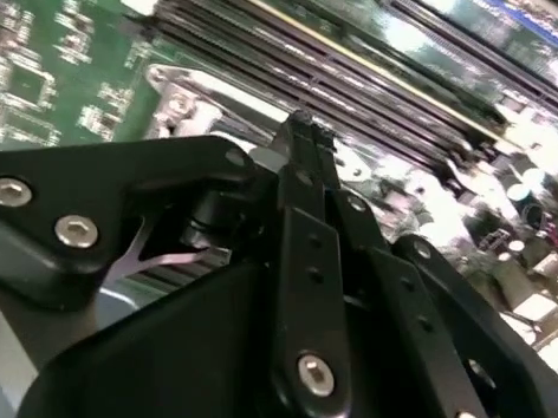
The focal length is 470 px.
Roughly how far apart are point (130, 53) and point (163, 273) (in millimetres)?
115

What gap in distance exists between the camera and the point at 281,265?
0.081 metres

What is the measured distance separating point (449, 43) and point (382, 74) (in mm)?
27

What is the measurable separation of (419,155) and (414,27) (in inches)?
2.17

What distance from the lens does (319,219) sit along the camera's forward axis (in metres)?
0.104

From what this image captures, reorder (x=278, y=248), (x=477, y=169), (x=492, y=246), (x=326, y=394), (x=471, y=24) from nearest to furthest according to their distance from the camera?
(x=326, y=394)
(x=278, y=248)
(x=471, y=24)
(x=477, y=169)
(x=492, y=246)

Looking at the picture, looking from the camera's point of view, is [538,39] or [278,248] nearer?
[278,248]

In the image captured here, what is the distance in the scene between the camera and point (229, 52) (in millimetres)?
172

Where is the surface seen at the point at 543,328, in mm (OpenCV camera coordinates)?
(126, 57, 230)

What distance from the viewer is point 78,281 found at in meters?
0.069

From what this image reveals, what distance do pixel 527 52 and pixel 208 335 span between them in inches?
6.67

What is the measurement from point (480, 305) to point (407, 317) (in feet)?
0.109

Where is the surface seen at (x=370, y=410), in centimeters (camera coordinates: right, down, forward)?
(1.4, 3.0, 7.2)

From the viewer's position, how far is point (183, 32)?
0.544 ft

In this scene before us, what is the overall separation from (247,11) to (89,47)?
2.47 inches

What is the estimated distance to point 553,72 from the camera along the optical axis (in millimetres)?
183

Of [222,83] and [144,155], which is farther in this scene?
[222,83]

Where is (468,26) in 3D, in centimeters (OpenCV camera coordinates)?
(7.0, -6.8, 17.0)

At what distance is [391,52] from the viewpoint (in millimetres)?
175

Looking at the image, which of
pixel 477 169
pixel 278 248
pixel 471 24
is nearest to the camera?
pixel 278 248

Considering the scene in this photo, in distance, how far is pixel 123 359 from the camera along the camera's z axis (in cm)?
6.1

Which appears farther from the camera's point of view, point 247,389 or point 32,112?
point 32,112

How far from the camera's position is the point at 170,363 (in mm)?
64
